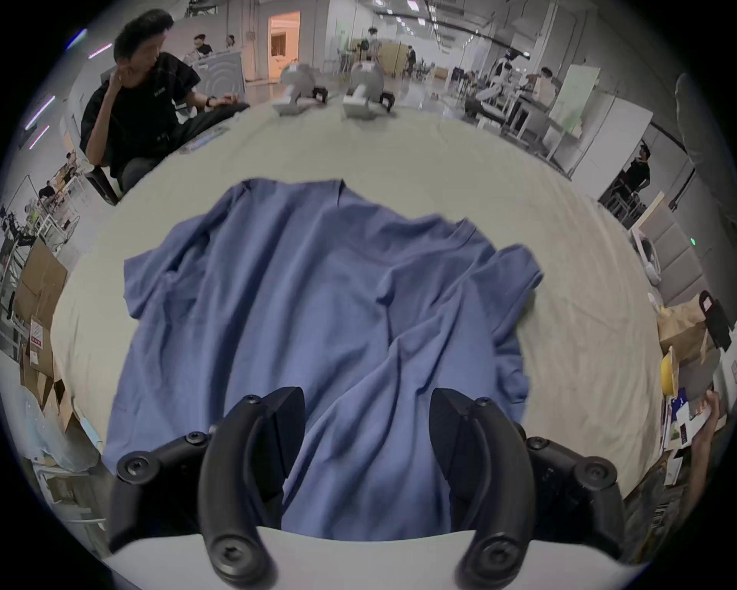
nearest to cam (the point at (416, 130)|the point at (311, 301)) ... the point at (311, 301)
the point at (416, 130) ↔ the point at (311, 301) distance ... 19.6 inches
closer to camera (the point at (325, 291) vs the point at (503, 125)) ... the point at (325, 291)
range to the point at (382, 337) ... 6.2 inches
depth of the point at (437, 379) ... 6.0 inches
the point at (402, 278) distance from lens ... 7.1 inches
